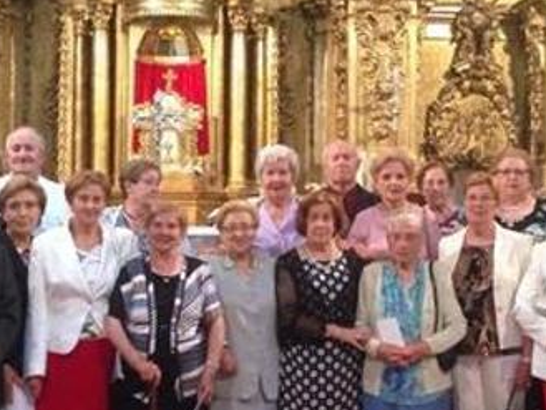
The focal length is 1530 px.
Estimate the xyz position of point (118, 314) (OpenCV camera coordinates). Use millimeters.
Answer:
(-581, 411, 5796)

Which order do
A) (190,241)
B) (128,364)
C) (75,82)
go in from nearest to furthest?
(128,364) < (190,241) < (75,82)

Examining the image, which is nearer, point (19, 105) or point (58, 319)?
point (58, 319)

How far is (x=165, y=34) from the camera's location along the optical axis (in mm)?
10721

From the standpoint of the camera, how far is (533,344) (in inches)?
230

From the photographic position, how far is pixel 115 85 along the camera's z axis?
1062cm

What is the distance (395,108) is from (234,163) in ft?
3.92

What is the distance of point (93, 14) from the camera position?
34.6ft

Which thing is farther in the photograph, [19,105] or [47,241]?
[19,105]

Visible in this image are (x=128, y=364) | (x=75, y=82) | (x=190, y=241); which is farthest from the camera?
(x=75, y=82)

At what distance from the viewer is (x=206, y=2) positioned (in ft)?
34.0

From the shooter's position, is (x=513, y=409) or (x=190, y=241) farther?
(x=190, y=241)

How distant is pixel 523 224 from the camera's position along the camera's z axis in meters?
6.29

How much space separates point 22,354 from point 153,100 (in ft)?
16.3

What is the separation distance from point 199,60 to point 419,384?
5275mm

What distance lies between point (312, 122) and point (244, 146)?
22.3 inches

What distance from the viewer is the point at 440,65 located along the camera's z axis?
11013mm

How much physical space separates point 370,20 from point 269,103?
3.06 feet

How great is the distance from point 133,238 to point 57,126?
4872 mm

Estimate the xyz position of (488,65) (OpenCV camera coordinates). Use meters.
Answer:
(1.51, -0.98, 10.69)

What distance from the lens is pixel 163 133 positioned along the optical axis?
1043 cm

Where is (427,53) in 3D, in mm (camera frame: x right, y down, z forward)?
(1113, -1088, 10987)

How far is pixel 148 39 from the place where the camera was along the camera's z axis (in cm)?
1070
